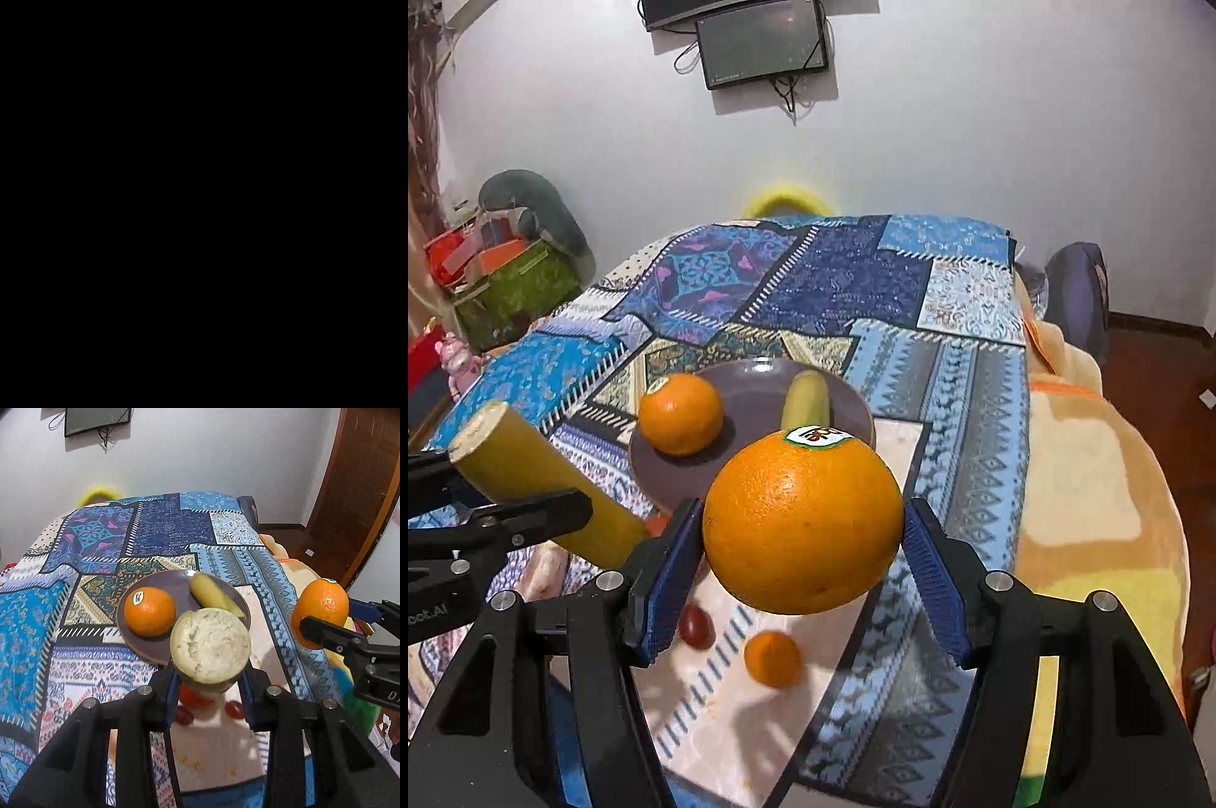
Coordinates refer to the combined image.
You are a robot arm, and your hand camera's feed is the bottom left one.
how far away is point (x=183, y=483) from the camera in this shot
approx. 1123 mm
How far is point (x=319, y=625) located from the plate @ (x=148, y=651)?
approx. 182 mm
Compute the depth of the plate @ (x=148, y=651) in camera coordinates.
approx. 217 mm
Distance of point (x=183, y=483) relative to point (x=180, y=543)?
approx. 1017 mm
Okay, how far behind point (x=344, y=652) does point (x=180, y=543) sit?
approx. 322 mm
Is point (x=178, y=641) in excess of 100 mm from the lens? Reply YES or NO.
NO
